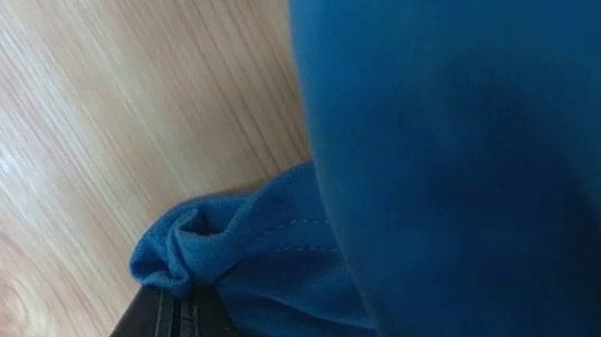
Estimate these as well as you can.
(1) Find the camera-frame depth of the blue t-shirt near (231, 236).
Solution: 13.7 centimeters
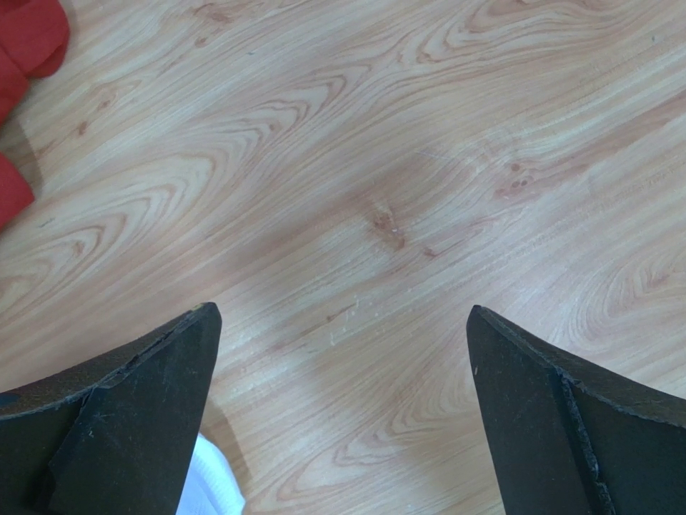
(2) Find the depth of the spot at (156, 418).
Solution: 10.1 centimeters
